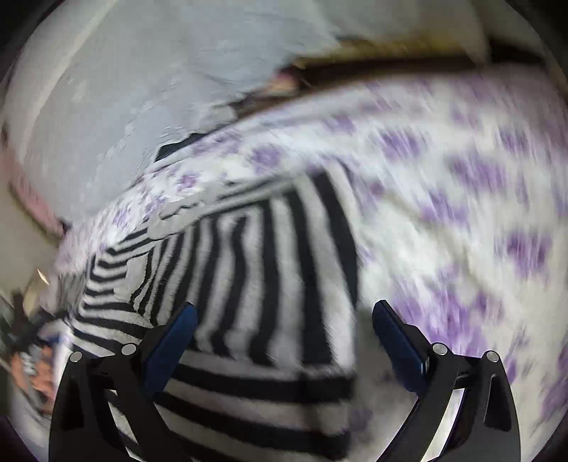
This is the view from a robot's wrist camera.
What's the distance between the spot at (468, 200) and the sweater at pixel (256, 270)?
18.5 cm
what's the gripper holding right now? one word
Nothing
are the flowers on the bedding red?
No, they're purple.
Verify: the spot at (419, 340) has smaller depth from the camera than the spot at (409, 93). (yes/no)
yes
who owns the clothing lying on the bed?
Can't tell who owns it from the photo.
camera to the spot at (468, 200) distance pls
13.2 cm
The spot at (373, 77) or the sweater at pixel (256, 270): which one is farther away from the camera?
the spot at (373, 77)
